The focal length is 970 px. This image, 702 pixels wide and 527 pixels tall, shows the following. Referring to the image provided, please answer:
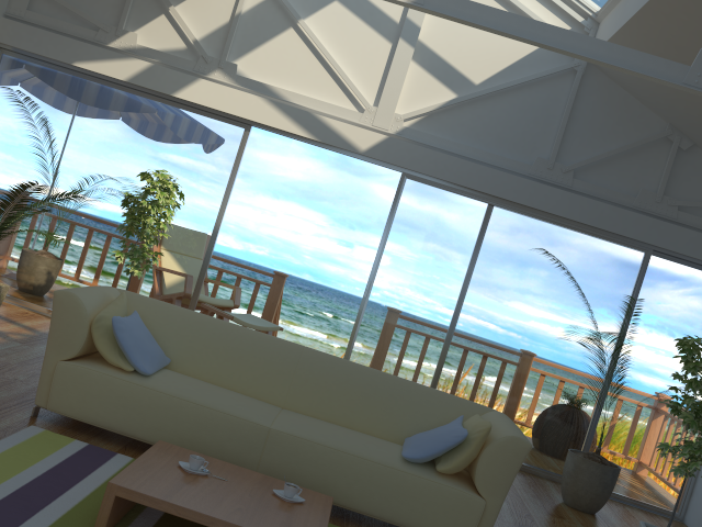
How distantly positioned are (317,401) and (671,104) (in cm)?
379

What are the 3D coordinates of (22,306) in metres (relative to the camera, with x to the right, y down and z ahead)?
(-2.69, 0.35, 7.90)

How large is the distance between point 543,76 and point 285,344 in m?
3.52

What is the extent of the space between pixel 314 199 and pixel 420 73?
21.9ft

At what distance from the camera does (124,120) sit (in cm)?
788

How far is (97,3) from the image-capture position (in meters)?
7.87

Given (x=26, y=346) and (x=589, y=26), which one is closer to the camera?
(x=26, y=346)

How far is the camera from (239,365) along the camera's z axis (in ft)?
17.4

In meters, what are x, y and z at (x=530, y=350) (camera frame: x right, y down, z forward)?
(1.42, 0.69, 7.74)

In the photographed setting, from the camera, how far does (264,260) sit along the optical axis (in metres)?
14.3

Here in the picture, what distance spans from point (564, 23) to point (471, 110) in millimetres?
1005

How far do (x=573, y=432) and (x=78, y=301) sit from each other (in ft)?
14.6

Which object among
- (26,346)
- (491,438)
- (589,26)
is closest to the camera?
(491,438)

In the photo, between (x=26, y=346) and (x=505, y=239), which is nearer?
(x=26, y=346)

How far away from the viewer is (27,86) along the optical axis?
7.91 metres

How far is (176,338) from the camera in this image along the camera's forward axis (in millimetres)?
5332

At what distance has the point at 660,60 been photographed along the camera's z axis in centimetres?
377

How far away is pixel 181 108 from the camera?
786 centimetres

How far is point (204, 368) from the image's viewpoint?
5297 millimetres

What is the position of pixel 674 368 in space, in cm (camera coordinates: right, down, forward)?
(255, 83, 776)

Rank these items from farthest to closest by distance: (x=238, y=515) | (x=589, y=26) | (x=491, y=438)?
(x=589, y=26) > (x=491, y=438) > (x=238, y=515)

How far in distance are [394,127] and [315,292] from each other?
6.88 metres

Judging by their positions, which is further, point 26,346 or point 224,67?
point 224,67
